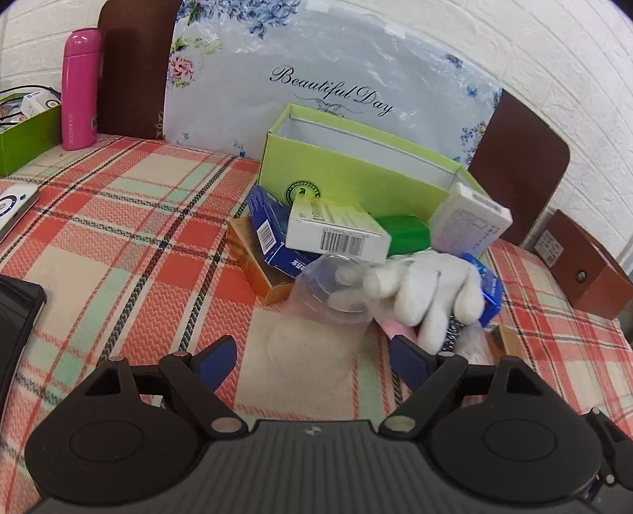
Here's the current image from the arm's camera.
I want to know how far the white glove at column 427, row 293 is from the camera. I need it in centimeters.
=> 18cm
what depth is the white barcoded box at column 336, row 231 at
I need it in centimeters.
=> 18cm
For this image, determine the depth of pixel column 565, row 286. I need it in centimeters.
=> 40cm
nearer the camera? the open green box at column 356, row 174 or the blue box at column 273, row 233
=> The blue box
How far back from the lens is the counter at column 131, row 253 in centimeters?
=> 22cm
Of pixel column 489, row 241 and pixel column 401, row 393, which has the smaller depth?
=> Pixel column 401, row 393
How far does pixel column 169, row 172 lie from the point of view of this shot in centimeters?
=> 32cm
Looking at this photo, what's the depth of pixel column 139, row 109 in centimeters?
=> 36cm
